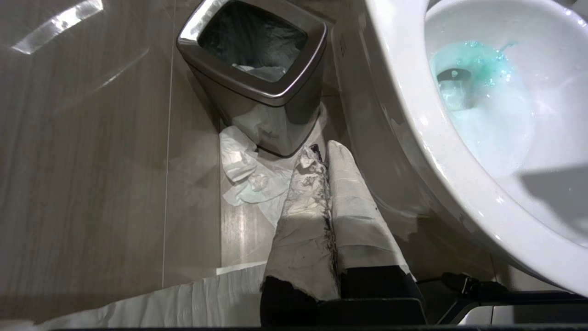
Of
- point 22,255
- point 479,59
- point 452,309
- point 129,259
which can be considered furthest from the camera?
point 479,59

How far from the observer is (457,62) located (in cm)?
53.5

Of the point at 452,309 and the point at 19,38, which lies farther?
the point at 452,309

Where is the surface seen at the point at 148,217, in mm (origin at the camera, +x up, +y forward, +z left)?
(-65, 415, 200)

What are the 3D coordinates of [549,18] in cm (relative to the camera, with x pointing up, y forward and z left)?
(22.6, 44.8, -37.9)

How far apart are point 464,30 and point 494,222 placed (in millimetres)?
358

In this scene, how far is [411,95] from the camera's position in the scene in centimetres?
33.0

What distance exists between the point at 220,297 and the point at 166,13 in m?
0.468

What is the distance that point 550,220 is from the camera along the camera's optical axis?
1.286ft

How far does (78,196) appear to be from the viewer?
290 mm

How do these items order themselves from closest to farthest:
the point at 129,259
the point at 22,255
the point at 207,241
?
1. the point at 22,255
2. the point at 129,259
3. the point at 207,241

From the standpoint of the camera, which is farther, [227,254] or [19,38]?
[227,254]

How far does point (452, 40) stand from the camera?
0.504 meters

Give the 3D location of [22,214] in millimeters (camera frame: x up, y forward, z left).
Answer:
(-34, 232, 209)

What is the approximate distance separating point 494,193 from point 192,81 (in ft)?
1.833

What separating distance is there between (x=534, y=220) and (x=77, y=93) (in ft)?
1.514

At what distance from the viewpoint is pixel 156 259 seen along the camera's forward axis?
42.6 centimetres

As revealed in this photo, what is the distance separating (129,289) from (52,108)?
0.710 ft

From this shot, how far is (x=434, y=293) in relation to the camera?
591 mm

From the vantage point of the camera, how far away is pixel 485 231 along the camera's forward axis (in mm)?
290

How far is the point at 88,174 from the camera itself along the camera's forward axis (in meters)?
0.305

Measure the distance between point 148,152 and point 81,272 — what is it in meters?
0.188

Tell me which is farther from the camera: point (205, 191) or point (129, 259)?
point (205, 191)
